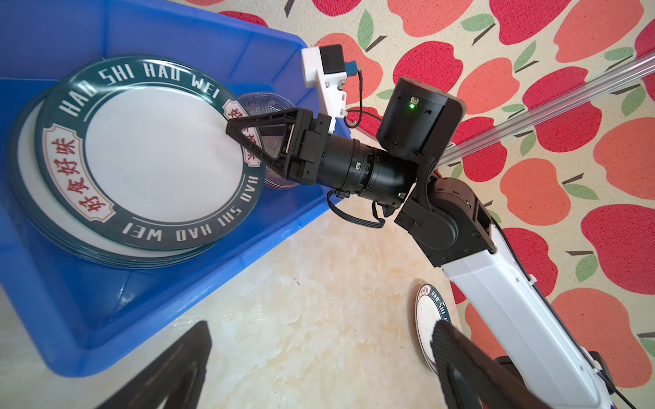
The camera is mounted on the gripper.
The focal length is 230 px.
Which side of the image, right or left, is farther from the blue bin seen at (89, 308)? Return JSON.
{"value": "right"}
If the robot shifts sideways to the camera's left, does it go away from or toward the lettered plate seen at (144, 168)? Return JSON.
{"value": "toward"}
